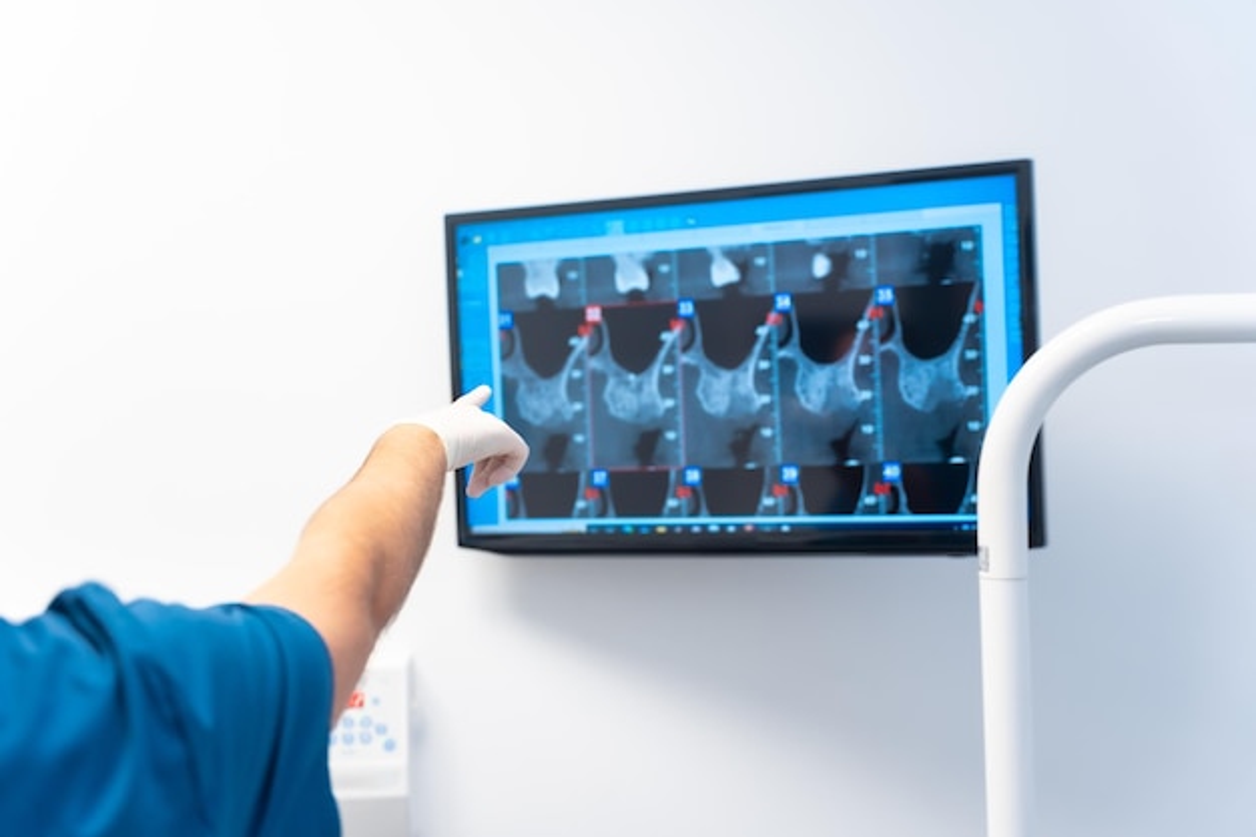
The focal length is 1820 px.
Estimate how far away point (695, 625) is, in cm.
230.8
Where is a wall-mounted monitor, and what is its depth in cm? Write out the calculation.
Position in the image: (747, 362)
Endpoints: (458, 390), (1036, 330)
Size in the image = sqrt((1036 - 458)^2 + (390 - 330)^2) = 581 px
Physical size ≈ 70.0 cm
Distance = focal length * physical size / size in the image = 1820 * 70.0 / 581 = 219.3 cm
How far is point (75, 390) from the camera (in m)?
2.46
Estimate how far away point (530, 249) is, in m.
2.26
